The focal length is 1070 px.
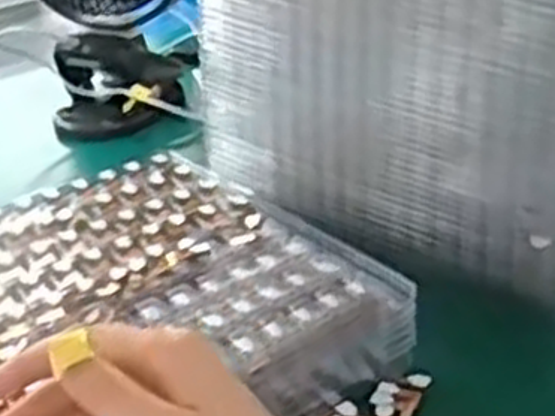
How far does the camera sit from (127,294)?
1.814 feet

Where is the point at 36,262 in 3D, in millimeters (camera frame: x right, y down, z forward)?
(-124, 28, 581)

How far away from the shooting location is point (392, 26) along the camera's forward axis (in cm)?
59.3

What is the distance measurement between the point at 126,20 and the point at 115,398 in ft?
1.893

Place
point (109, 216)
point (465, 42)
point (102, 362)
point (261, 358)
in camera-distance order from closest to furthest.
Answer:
1. point (102, 362)
2. point (261, 358)
3. point (465, 42)
4. point (109, 216)

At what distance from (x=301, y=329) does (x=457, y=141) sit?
14.6 cm

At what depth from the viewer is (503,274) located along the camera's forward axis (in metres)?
0.607

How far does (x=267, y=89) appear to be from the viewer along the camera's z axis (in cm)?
68.5

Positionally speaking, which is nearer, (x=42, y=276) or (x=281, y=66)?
(x=42, y=276)

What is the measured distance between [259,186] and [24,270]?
0.194 m

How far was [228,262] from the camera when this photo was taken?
580mm

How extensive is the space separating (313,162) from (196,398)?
308 millimetres

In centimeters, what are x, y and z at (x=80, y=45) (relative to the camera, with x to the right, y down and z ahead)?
(-16.2, -13.5, 90.1)

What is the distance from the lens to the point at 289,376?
0.526 meters

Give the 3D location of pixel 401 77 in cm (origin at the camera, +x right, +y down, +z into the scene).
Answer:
(7.1, -7.4, 60.2)

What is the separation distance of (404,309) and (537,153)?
0.109 metres

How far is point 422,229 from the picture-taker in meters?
0.633

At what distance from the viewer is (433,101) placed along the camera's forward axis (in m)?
0.593

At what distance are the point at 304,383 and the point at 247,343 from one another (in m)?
0.039

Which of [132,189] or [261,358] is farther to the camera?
[132,189]

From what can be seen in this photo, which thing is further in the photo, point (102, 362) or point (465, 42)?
point (465, 42)

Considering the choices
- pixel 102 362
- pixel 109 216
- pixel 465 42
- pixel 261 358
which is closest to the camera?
pixel 102 362

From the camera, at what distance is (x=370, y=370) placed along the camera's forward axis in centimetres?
54.9
